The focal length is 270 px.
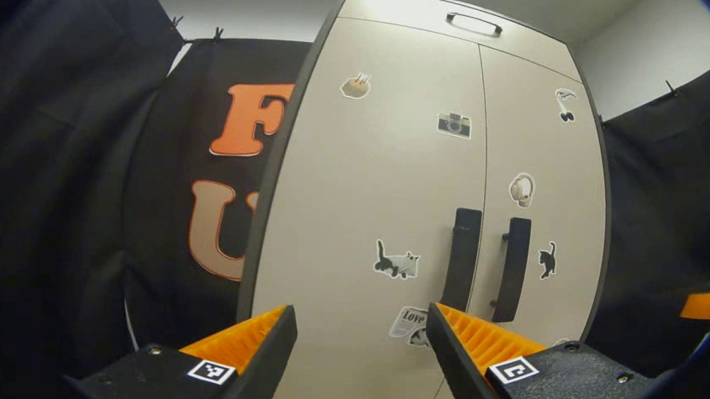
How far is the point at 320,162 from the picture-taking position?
0.299 metres

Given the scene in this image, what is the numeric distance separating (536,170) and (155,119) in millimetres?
1022

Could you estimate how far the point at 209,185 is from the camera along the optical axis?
740 millimetres

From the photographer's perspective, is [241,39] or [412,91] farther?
[241,39]

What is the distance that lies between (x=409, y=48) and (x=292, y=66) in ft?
2.044

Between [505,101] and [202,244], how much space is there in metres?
0.859

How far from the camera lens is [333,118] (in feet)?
1.024

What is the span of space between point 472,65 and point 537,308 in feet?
1.390

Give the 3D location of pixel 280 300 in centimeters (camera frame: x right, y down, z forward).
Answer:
(-8.0, 12.4, 26.4)

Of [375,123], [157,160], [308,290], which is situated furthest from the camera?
[157,160]

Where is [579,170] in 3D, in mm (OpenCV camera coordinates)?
(351, -43, 311)

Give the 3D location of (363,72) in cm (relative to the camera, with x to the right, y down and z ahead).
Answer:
(1.0, -19.7, 33.2)

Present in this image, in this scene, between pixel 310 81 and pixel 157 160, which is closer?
pixel 310 81

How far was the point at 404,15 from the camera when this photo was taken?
1.243 ft

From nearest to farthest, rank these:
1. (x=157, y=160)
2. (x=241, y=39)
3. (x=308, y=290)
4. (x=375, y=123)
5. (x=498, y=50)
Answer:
(x=308, y=290) < (x=375, y=123) < (x=498, y=50) < (x=157, y=160) < (x=241, y=39)

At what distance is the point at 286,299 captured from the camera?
0.870ft

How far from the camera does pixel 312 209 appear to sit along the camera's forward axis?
0.944 ft

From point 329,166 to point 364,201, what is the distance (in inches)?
2.30

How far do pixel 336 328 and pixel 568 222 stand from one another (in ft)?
1.130

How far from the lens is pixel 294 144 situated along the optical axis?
301 mm

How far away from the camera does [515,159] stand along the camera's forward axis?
1.017ft

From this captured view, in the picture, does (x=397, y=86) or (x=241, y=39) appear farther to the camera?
(x=241, y=39)

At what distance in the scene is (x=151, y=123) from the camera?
0.668 m
